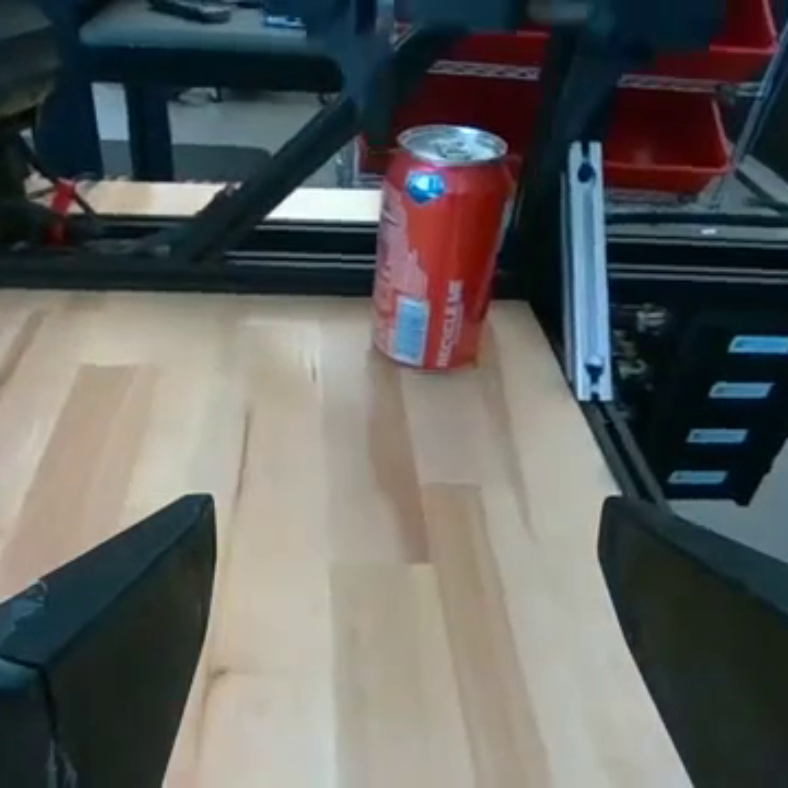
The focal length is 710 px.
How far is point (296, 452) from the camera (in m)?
0.348
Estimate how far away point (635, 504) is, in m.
0.101
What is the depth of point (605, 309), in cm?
40.3
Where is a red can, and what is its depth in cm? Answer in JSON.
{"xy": [445, 200], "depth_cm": 33.7}
